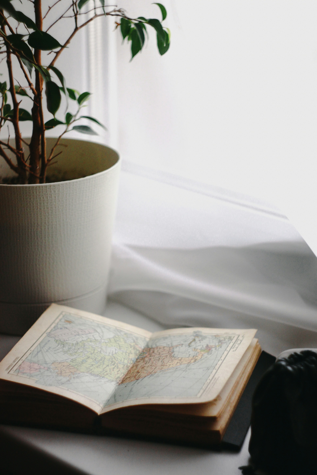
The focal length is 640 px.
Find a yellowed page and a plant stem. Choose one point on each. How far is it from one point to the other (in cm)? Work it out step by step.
Yellowed page: pixel (181, 367), depth ~ 71.8 cm
Plant stem: pixel (15, 121), depth ~ 78.1 cm
Gap across the image ~ 35.3 cm
Depth gap = 78.1 - 71.8 = 6.3 cm
Distance = sqrt(gap across the image**2 + depth gap**2) = sqrt(35.3**2 + 6.3**2) = 35.9 cm
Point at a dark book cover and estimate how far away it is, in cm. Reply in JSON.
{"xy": [245, 406], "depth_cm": 71.6}
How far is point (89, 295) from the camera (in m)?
0.861
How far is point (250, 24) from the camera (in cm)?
78.4
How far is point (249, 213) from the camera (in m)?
0.888
